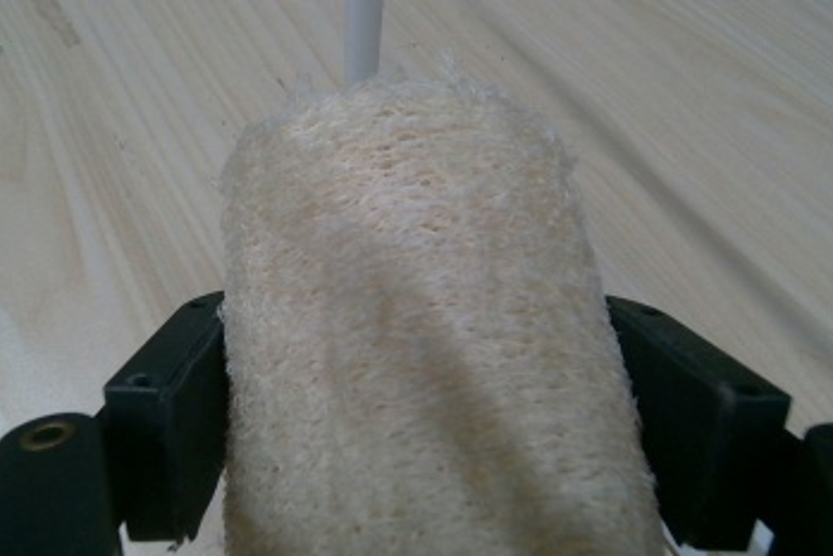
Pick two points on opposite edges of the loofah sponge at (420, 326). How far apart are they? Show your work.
True span ~ 5.5 cm
Edge pixels: (228, 328), (608, 325)
Span in pixels = sqrt((608 - 228)**2 + (328 - 325)**2) = 380 px
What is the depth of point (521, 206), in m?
0.07
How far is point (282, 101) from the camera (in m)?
0.19
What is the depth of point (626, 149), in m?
0.18
